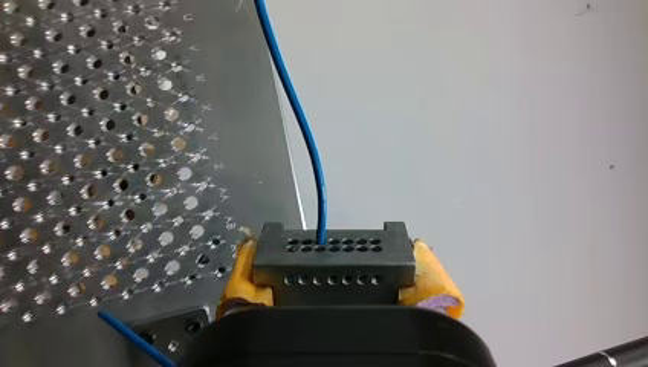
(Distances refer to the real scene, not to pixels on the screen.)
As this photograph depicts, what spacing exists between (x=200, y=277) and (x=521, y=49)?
12.12 inches

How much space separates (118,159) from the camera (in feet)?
0.990

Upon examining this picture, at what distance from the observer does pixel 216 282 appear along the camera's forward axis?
31.6cm

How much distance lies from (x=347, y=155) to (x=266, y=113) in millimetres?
69

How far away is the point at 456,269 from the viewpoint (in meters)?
0.376

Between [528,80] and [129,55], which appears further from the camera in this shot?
[528,80]

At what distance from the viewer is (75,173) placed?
29.6 centimetres

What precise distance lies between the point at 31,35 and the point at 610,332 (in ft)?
1.662

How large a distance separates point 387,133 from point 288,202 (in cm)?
9.5

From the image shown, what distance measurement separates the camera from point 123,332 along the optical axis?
0.986 feet

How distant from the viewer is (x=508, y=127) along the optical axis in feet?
1.236

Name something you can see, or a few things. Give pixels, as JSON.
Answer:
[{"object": "connector", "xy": [335, 265]}]

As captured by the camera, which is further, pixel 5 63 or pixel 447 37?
pixel 447 37

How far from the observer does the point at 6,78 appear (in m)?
0.287

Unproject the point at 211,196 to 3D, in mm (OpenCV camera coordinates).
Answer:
(-78, 0, 314)

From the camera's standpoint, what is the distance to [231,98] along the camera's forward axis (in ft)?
1.034

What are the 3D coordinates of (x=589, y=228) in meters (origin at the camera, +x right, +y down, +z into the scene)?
(0.227, 0.028, 0.400)

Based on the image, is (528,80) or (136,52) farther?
(528,80)
